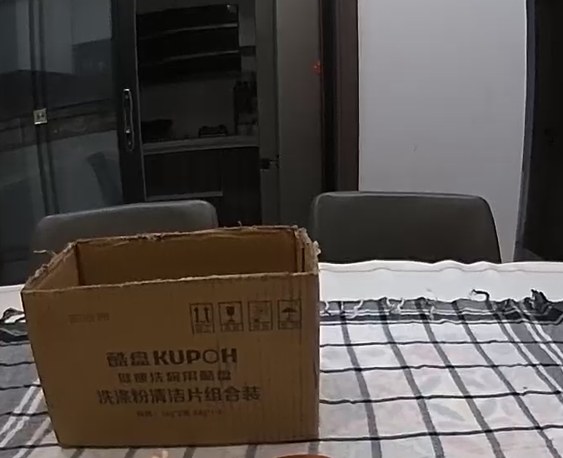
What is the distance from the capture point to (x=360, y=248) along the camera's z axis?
940 millimetres

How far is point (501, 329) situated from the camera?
24.26 inches

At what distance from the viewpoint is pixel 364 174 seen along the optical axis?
169.3 cm

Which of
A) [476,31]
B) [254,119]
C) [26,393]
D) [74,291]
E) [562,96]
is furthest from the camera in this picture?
[254,119]

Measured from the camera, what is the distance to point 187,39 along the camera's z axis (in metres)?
3.599

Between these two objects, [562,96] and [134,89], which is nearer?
[134,89]

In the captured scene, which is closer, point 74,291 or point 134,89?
point 74,291

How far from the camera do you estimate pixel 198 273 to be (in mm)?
509

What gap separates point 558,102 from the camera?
3.301m

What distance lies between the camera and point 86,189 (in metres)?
1.780

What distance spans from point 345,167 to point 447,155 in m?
0.355

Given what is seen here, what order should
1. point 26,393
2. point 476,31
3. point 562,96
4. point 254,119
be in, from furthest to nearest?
point 254,119 → point 562,96 → point 476,31 → point 26,393

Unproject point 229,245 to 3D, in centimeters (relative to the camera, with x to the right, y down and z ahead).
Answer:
(-5.1, 1.5, 50.3)

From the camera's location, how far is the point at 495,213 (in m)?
1.738

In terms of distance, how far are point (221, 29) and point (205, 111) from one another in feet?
2.140

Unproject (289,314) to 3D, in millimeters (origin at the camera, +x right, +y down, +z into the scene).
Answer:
(6, 62, 368)

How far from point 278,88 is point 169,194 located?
6.434 ft

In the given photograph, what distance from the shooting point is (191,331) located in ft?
1.209

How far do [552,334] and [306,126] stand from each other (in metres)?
1.408

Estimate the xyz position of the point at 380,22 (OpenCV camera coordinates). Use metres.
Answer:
(0.310, -0.695, 1.580)

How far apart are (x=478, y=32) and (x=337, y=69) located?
507 mm

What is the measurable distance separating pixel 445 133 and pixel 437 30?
1.185 feet

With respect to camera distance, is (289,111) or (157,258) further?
(289,111)
